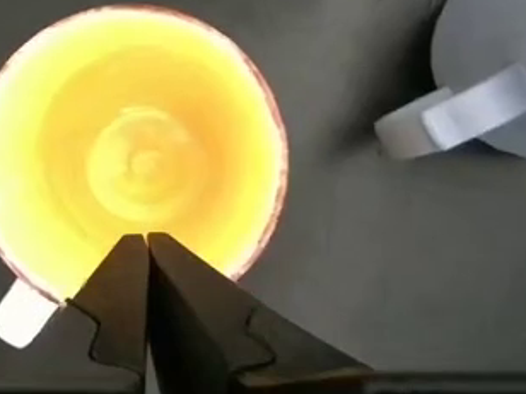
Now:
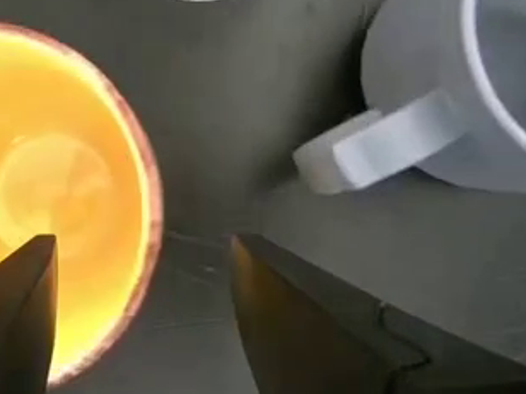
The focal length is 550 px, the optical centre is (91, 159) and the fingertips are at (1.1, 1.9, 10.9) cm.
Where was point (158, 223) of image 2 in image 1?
[282, 188]
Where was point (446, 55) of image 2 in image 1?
out of view
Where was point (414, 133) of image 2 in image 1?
[495, 102]
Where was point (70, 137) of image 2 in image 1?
[171, 107]
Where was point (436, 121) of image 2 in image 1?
[514, 92]
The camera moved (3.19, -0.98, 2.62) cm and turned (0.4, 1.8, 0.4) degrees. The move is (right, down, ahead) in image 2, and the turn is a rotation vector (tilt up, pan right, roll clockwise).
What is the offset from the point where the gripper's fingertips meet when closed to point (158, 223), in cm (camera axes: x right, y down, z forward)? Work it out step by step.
Same point in image 1: (282, 188)
Lens distortion: small
Corrected for the turn = (282, 188) rotated by (-0.4, -1.8, -0.4) degrees = (263, 190)
Parallax in x = 263 - 158 = 105 px
Pixels from centre = 263 - 91 = 172 px
Depth = (focal length × move right - pixels from centre × move ahead) / parallax = (550 × 3.19 - 172 × 2.62) / 105 = (1754.5 - 450.64) / 105 = 1303.86 / 105 = 12.4 cm
Right of the camera = (x - centre x) × depth / focal length = (158 - 91) × 12.4 / 550 = 1.5 cm
Down from the camera = (y - centre y) × depth / focal length = (223 - 159) × 12.4 / 550 = 1.4 cm
From the fingertips = (right, down, depth) - fingertips = (1.5, 1.4, 12.4) - (1.1, 1.9, 10.9) = (0.4, -0.5, 1.5) cm
Between the fingers? no
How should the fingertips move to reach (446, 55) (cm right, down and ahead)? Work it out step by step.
Same point in image 1: out of view, so can't triangulate
Depth ≈ 13.1 cm
Right of the camera = (x - centre x) × depth / focal length = (446 - 91) × 13.1 / 550 = 8.5 cm
Down from the camera = (y - centre y) × depth / focal length = (55 - 159) × 13.1 / 550 = -2.5 cm
From the fingertips = (right, down, depth) - fingertips = (8.5, -2.5, 13.1) - (1.1, 1.9, 10.9) = (7.4, -4.4, 2.2) cm
Between the fingers? no
